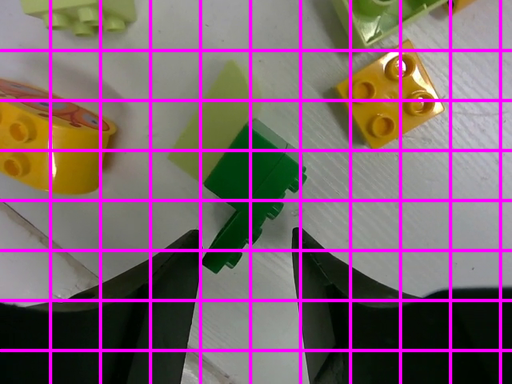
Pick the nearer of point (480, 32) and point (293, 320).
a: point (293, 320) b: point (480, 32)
b
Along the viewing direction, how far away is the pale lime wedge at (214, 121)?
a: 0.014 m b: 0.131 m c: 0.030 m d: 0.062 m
b
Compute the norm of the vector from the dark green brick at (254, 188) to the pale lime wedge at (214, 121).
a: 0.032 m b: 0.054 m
a
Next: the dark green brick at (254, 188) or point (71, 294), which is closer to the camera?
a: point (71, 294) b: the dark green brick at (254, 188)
b
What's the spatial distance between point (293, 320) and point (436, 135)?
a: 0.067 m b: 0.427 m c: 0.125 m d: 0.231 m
c
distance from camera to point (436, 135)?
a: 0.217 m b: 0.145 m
b
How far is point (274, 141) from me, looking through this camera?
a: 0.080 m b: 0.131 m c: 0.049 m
b
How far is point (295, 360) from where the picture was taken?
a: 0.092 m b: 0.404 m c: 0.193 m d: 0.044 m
c
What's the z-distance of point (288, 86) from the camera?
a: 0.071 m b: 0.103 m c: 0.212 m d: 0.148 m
d
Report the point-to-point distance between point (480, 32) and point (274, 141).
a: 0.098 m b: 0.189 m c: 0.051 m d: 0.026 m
a
